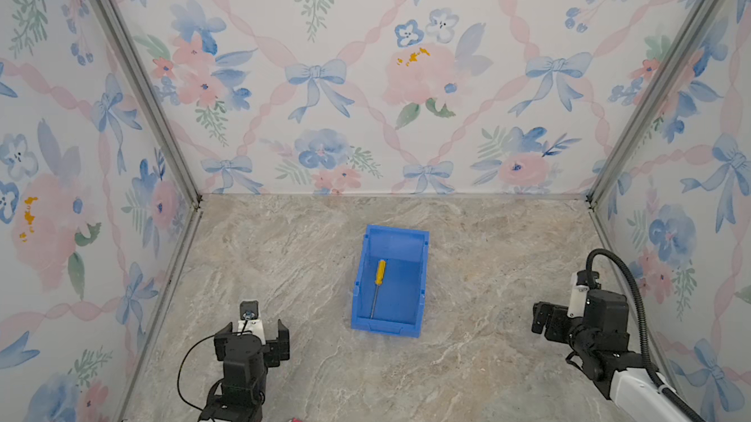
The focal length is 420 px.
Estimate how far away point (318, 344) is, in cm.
94.2
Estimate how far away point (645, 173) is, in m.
1.047
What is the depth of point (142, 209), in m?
1.011
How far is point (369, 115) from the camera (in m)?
1.059
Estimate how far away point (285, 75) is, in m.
0.976
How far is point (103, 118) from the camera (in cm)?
85.3
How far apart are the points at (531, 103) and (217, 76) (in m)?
0.755
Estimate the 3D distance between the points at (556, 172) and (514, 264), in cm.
32.6
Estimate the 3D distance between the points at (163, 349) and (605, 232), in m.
1.192
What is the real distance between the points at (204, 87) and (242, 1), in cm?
23.0
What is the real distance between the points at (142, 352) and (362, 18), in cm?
89.7
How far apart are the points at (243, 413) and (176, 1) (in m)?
0.799
